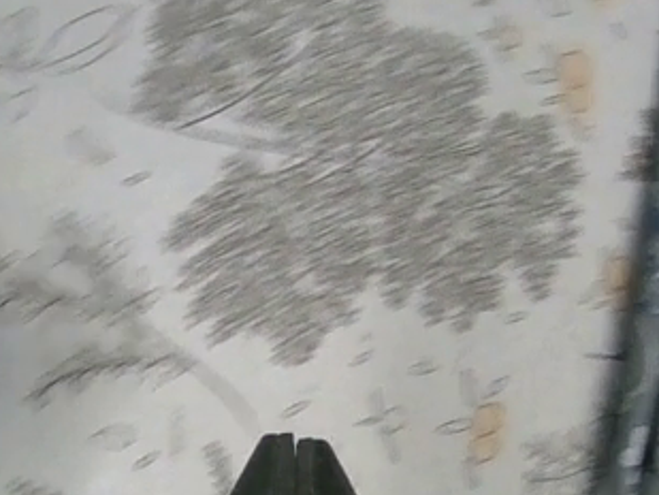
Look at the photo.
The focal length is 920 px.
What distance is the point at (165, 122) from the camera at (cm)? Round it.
19 centimetres
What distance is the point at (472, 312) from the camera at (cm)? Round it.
24 centimetres
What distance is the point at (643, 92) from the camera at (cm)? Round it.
27 centimetres
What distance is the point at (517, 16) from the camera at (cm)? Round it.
24 centimetres
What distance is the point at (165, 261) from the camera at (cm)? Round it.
19 centimetres
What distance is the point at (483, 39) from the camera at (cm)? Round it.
23 centimetres
